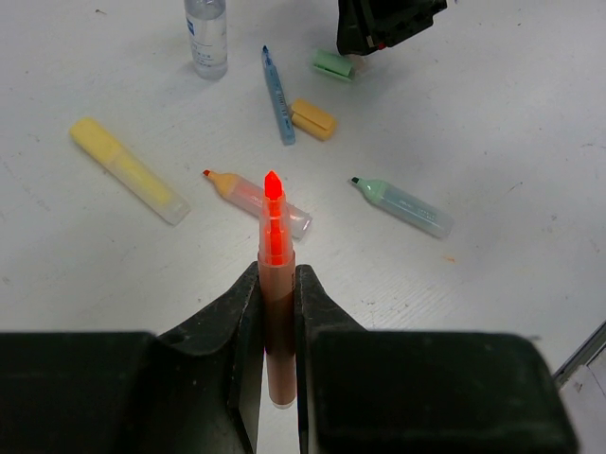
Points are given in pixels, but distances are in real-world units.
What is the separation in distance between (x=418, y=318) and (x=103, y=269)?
27.4 centimetres

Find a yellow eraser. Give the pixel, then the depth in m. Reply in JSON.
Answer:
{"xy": [314, 119], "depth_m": 0.344}

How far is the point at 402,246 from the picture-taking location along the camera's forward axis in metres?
0.35

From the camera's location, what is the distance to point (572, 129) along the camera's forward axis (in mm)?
410

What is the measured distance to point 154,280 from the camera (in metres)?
0.31

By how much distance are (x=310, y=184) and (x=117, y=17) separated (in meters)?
0.25

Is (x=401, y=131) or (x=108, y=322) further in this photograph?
(x=401, y=131)

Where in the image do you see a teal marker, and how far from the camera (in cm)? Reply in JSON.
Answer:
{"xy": [402, 206], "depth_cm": 34.3}

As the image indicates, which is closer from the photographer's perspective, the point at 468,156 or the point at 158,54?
the point at 158,54

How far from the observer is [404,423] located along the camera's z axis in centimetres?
3.0

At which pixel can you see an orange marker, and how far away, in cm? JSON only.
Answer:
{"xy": [273, 249], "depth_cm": 10.6}

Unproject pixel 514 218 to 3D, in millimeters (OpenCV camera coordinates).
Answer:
(221, -13, 373)

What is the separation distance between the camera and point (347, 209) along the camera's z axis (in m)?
0.35

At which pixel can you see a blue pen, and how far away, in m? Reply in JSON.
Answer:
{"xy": [276, 94], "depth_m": 0.353}

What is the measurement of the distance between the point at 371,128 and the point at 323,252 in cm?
13.6

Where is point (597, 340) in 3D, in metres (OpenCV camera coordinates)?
(0.292, 0.107, 0.355)

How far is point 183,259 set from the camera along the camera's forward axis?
31.3cm

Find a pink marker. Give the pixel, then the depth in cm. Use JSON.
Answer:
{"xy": [255, 197], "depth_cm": 32.2}

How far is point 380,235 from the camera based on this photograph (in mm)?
346

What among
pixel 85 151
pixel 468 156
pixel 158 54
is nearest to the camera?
pixel 85 151

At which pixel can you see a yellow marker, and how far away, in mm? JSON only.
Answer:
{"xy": [130, 170], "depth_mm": 308}

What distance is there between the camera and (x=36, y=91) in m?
0.33

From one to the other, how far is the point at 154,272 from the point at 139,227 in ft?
0.14
